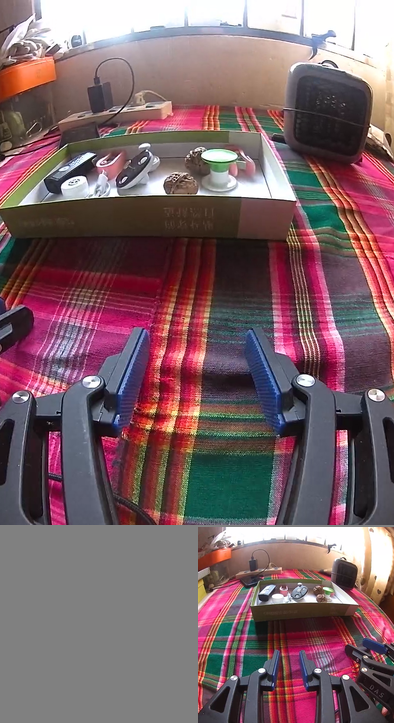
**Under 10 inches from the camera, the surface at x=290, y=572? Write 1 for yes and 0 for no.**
0

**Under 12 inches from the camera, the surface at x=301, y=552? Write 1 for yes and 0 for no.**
0

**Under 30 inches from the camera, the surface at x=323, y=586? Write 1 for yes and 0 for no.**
1

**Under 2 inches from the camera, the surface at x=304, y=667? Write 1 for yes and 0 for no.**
0

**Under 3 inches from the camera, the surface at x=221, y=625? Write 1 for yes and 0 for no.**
0

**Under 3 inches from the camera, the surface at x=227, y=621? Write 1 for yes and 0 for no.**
0

